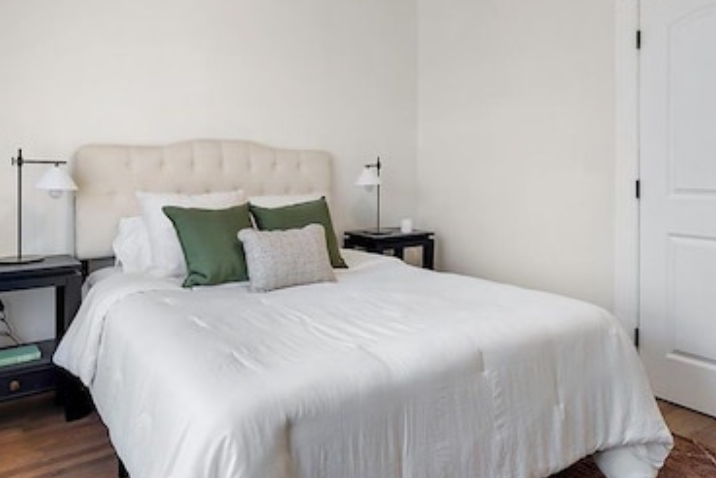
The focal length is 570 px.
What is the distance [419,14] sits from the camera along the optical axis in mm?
4368

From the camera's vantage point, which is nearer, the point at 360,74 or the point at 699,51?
the point at 699,51

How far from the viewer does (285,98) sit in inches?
149

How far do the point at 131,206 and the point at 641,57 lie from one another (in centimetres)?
286

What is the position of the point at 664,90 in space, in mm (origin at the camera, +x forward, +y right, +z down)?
(2800, 1581, -771)

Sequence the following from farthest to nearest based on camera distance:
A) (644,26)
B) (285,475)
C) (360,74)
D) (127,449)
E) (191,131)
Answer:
(360,74) > (191,131) > (644,26) > (127,449) > (285,475)

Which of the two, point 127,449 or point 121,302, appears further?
point 121,302

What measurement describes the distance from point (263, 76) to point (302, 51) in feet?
1.21

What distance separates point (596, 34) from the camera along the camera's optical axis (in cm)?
309

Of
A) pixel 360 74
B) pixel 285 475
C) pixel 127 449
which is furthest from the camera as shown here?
pixel 360 74

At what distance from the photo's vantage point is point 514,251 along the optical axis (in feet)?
12.3

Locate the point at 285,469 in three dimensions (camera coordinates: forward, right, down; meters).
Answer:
(1.38, -0.16, 0.52)

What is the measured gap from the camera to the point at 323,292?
8.02ft

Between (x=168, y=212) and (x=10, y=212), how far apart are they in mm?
855

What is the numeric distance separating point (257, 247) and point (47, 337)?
135 cm

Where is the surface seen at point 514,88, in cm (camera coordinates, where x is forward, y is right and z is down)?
(362, 104, -100)

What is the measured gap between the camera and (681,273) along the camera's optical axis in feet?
9.32

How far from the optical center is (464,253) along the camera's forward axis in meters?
4.14

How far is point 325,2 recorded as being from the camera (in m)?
3.90

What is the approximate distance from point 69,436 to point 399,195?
2.70 m

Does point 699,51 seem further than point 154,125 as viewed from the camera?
No

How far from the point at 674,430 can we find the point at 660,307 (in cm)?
60

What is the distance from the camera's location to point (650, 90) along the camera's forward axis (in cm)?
286
